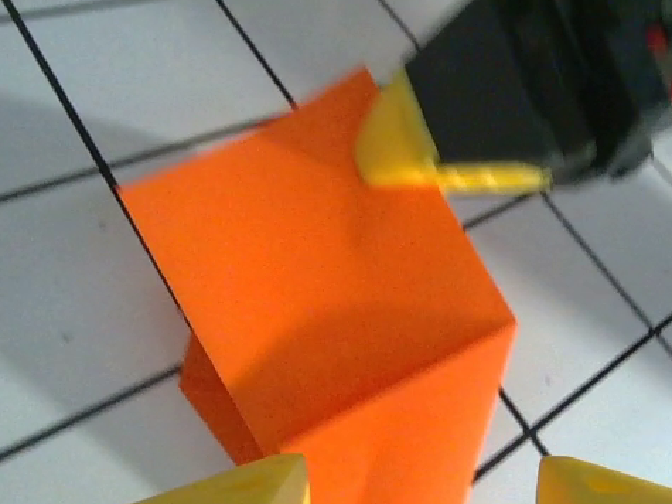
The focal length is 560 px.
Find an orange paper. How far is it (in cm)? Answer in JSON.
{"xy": [348, 315], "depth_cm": 18.7}
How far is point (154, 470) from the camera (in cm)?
19.9
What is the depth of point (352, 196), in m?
0.20
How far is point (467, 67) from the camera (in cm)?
16.8
